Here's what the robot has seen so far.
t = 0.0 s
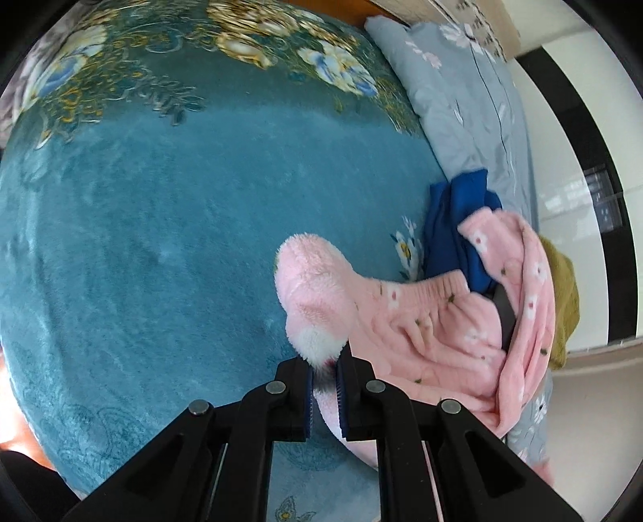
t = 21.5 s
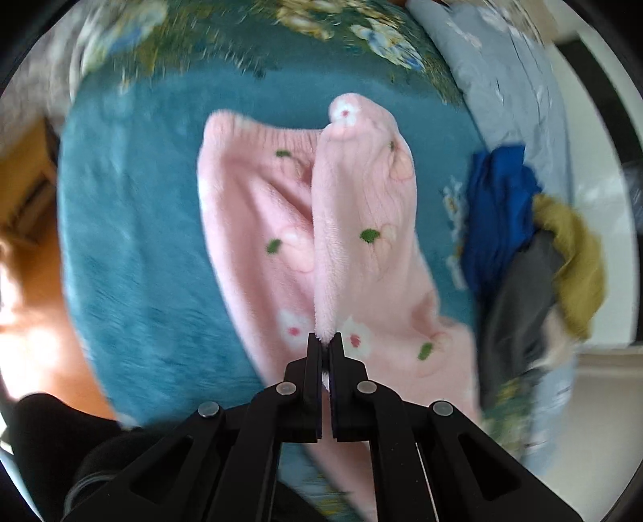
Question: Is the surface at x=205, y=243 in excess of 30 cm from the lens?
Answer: no

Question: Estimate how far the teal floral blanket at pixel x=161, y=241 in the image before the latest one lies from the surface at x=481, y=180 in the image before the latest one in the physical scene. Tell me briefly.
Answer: Around 54.3 cm.

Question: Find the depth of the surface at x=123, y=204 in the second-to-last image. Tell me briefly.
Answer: I'd say 14.6 cm.

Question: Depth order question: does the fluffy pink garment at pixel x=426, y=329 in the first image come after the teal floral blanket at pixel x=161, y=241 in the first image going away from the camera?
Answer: yes

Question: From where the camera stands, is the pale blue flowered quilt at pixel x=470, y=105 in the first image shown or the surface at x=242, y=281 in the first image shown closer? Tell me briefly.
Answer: It looks like the surface at x=242, y=281 in the first image shown is nearer.

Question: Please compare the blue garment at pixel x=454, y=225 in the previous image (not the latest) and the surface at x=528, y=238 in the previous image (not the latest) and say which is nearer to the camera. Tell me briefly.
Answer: Should be the surface at x=528, y=238 in the previous image (not the latest).

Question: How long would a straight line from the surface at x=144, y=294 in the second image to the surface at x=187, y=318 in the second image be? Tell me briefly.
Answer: About 4.1 cm apart.

